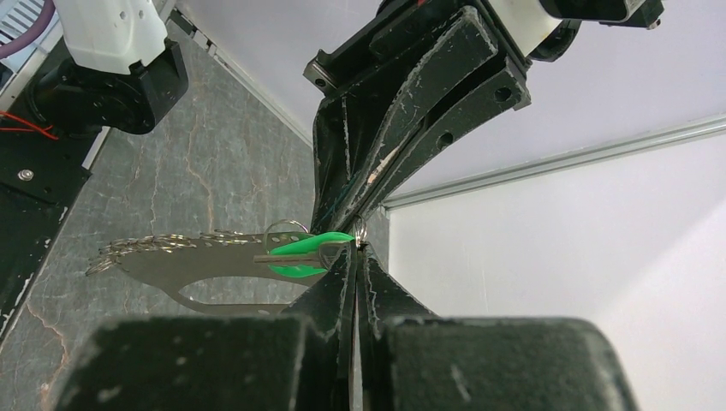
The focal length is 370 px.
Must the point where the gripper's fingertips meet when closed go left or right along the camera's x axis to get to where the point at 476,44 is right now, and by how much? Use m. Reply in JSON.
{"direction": "right", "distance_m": 0.049}

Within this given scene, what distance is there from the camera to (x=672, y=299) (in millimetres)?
672

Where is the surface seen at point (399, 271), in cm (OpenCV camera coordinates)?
(10.1, 17.2, 98.1)

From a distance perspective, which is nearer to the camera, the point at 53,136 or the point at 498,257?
the point at 53,136

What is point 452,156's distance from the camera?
0.903m

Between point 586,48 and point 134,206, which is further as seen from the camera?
point 586,48

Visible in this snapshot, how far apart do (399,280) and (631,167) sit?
1.944ft

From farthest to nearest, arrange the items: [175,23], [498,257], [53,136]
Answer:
1. [498,257]
2. [175,23]
3. [53,136]

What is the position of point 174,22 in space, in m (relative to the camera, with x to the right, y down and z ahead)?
(-0.278, -0.274, 0.546)

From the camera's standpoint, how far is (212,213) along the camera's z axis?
0.525m

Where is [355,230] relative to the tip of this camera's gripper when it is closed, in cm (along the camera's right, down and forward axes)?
(-0.1, -0.6, 2.3)

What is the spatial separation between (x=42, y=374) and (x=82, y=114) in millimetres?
236

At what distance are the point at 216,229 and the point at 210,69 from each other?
25.7 centimetres

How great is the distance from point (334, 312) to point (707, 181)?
37.22 inches

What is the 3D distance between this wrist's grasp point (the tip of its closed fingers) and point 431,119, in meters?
0.070

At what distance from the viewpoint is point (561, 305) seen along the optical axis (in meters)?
0.761

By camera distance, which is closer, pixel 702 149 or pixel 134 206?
pixel 134 206

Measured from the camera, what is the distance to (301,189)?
720mm

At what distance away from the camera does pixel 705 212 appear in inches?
27.67

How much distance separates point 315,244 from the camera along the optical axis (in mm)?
159

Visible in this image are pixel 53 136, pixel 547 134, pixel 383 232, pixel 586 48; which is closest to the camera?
pixel 53 136

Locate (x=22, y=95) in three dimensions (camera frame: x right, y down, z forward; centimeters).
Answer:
(-32.3, -10.6, 35.1)

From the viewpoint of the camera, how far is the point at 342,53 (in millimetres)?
195

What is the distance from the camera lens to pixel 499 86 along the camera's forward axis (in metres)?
0.162

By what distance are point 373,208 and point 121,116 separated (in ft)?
0.896

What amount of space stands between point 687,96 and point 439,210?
560 millimetres

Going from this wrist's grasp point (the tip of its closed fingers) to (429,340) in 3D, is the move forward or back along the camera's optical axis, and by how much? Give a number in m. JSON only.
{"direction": "back", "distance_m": 0.117}
